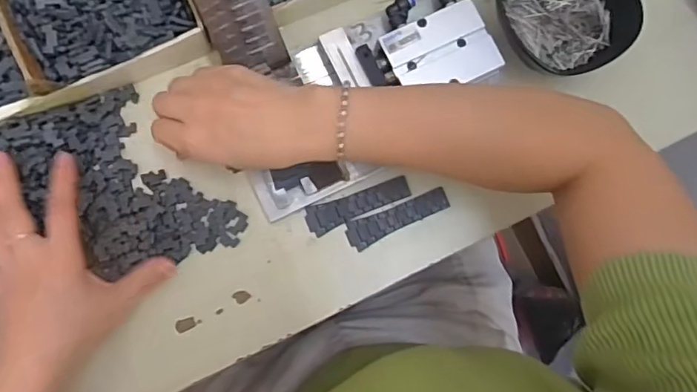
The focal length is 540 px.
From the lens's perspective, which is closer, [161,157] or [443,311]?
[161,157]

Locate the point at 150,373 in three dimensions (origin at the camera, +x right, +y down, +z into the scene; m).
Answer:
(-0.147, 0.131, 0.403)

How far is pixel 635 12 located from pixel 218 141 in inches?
12.97

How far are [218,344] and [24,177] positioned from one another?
0.185 m

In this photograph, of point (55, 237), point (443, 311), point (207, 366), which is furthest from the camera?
point (443, 311)

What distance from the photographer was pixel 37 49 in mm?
384

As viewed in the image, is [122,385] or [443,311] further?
[443,311]

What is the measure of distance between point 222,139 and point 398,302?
0.309 meters

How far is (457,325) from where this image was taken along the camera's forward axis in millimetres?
573

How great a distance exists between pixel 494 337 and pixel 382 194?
232 millimetres

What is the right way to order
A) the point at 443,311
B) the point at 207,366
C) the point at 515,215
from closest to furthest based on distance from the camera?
the point at 207,366
the point at 515,215
the point at 443,311

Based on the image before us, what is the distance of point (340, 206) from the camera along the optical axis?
16.95 inches

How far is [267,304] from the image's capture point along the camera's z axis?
419 millimetres

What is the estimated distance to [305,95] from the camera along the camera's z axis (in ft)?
1.160

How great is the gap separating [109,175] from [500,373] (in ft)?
1.024

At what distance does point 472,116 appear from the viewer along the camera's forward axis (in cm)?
36.0

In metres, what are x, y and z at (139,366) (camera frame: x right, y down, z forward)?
(-0.155, 0.126, 0.401)

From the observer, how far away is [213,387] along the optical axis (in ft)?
1.855

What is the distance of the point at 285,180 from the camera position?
411mm

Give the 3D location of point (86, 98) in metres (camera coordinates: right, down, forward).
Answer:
(-0.200, -0.074, 0.414)

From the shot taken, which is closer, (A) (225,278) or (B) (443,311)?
(A) (225,278)

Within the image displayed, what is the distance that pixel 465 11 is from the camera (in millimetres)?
425

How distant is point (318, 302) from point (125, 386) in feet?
0.501
